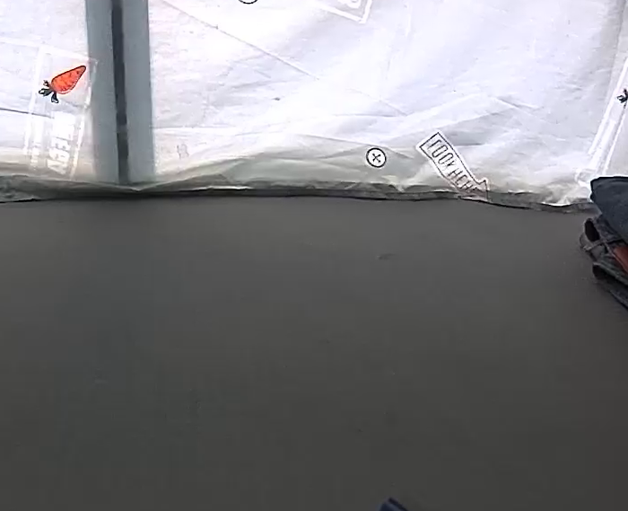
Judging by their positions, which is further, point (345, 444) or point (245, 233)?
point (245, 233)

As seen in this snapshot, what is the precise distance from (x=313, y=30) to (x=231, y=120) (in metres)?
0.17

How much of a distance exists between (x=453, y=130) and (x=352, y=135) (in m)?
0.15

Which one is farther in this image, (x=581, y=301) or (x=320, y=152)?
(x=320, y=152)

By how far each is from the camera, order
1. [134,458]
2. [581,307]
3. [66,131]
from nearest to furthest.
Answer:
[134,458], [581,307], [66,131]

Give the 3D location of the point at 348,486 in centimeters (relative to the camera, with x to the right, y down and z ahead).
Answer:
(2.8, 16.2, 45.9)

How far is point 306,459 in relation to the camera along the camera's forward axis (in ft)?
1.57

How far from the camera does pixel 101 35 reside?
2.673 feet

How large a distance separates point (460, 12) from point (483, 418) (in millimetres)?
584

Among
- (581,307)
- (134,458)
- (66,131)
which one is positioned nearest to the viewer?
(134,458)

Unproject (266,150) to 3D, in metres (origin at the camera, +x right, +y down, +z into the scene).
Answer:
(-0.064, -0.148, 0.935)

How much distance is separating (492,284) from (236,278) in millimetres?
295

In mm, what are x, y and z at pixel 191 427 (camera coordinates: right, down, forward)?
(-92, 131, 496)

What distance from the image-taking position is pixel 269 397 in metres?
0.54

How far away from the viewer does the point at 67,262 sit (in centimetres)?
71.7

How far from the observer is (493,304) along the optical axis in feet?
2.36

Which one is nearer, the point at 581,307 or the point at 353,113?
the point at 581,307

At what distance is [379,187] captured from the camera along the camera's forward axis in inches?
38.63

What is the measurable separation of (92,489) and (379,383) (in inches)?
10.29

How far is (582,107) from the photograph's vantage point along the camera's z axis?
38.00 inches

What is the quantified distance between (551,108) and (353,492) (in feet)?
2.40

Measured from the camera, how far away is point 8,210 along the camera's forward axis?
2.772 ft

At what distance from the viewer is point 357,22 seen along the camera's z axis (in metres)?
0.86
